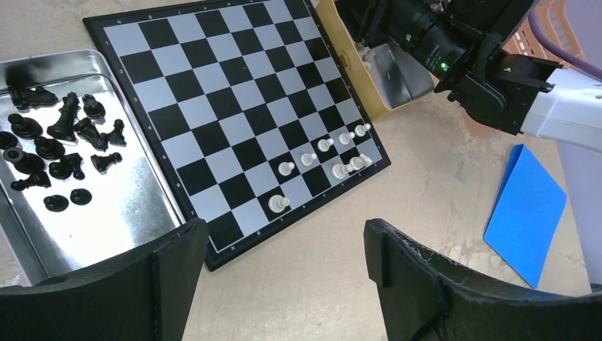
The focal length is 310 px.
Q1. Forward distance along the tool axis, fingertips to the metal tray seen at (61, 241) in centimetres? Round it. Number only.
A1. 5

Q2. The gripper needs to line up with the metal tray seen at (61, 241); what side-to-side move does that take in centimetres? Round it. Number only. Use signs: + is left.
A2. +21

Q3. Fingertips: closer than 30 cm to the board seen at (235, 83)? Yes or no?
A3. Yes

